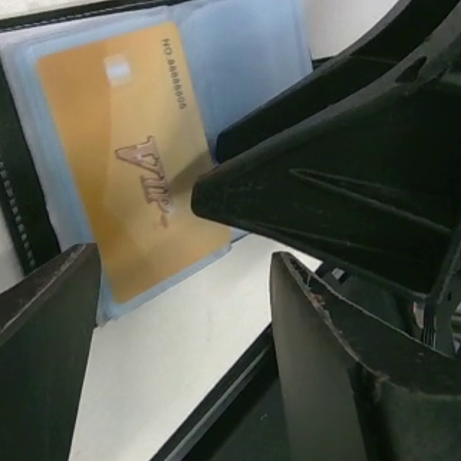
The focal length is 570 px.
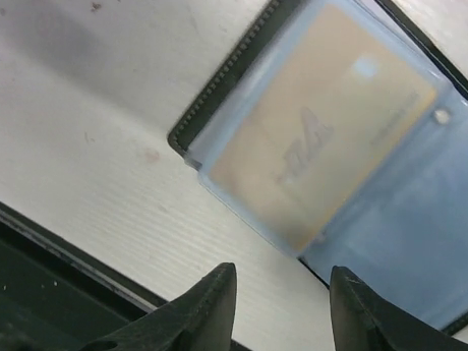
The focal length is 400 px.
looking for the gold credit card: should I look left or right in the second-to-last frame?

Left

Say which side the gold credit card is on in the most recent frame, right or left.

Right

